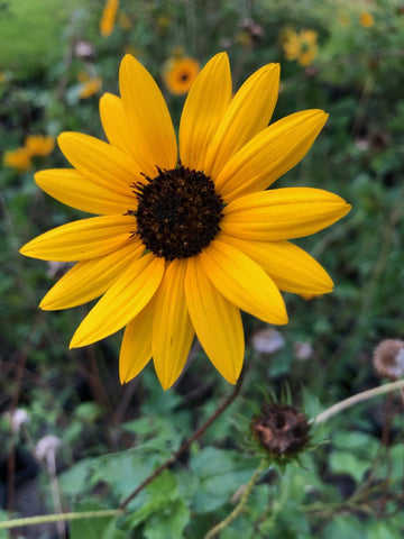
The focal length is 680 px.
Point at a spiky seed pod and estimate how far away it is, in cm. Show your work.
Location: (282, 430)
Opposite edges: (258, 417), (304, 446)
Apparent size = sqrt((304 - 258)^2 + (446 - 417)^2) = 54 px
Actual size ≈ 1.2 cm
Depth = focal length * actual size / apparent size = 680 * 1.2 / 54 = 15.1 cm
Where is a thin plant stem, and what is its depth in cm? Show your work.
Location: (185, 444)
Opposite edges: (120, 509), (242, 372)
Apparent size = sqrt((242 - 120)^2 + (509 - 372)^2) = 183 px
Actual size ≈ 4.1 cm
Depth = focal length * actual size / apparent size = 680 * 4.1 / 183 = 15.2 cm
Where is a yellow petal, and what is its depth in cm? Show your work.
Location: (282, 213)
Opposite edges: (220, 221), (349, 206)
Apparent size = sqrt((349 - 220)^2 + (221 - 206)^2) = 130 px
Actual size ≈ 2.7 cm
Depth = focal length * actual size / apparent size = 680 * 2.7 / 130 = 14.1 cm
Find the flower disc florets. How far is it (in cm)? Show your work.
Location: (177, 212)
Opposite edges: (162, 256), (192, 171)
Apparent size = sqrt((192 - 162)^2 + (256 - 171)^2) = 90 px
Actual size ≈ 2.1 cm
Depth = focal length * actual size / apparent size = 680 * 2.1 / 90 = 15.9 cm
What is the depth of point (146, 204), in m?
0.158
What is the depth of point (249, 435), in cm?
15.0
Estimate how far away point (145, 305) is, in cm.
14.9
